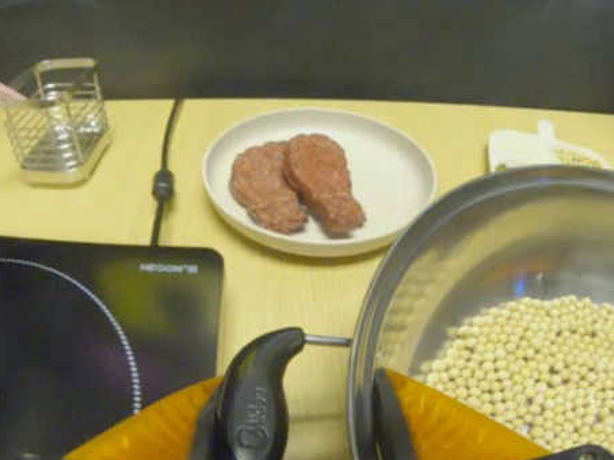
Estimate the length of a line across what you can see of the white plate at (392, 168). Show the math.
True size ≈ 20.8 cm
Opposite edges: (203, 183), (435, 183)
Apparent size = 435 - 203 = 232 px
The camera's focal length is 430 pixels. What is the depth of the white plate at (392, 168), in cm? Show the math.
Depth = focal length × true size / apparent size = 430 × 20.8 / 232 = 38.6 cm
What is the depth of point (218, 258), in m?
0.256
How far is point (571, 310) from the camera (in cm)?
21.4
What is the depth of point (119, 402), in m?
0.164
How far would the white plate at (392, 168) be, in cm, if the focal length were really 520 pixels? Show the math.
Depth = focal length × true size / apparent size = 520 × 20.8 / 232 = 46.6 cm
